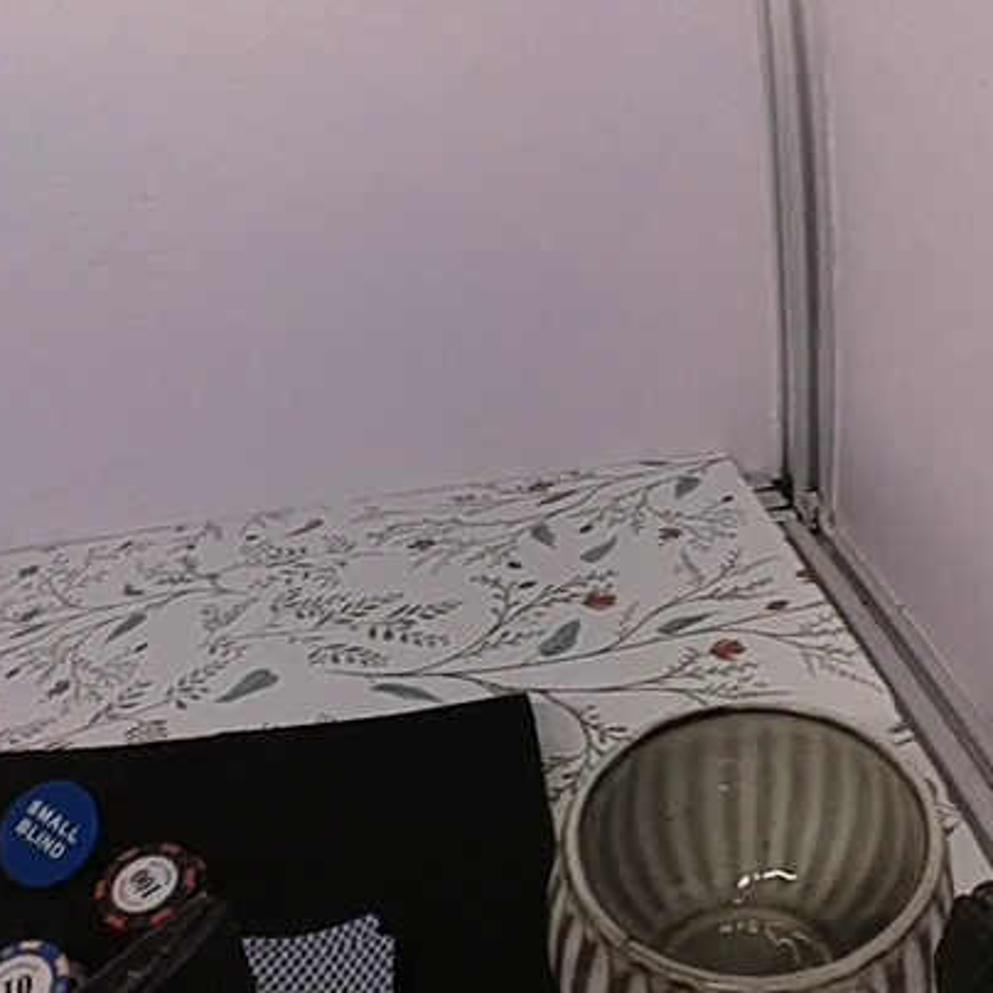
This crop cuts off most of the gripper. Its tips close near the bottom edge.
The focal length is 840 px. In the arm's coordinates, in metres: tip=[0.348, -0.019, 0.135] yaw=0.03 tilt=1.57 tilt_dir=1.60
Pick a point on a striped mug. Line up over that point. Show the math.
Striped mug: pixel (753, 895)
Going straight down, the gripper lands: below the image
Error right in the image ~ 0.037 m
Error up in the image ~ 0.090 m
Image right, in the arm's axes = (cos(yaw), sin(yaw)) = (cos(0.03), sin(0.03)) = (1.000, 0.030)
Image up, in the arm's axes = (-sin(yaw), cos(yaw)) = (-0.030, 1.000)
Move = error right * image right + error up * image up = 0.037 * (1.000, 0.030) + 0.090 * (-0.030, 1.000) = (0.034, 0.091) m
New position = tip + move = (0.348, -0.019) + (0.034, 0.091) = (0.382, 0.072) m
Distance to move = sqrt(0.034**2 + 0.091**2) = 0.097 m
Already lined up (within 0.02 m)? 0.097 >= 0.02, so no
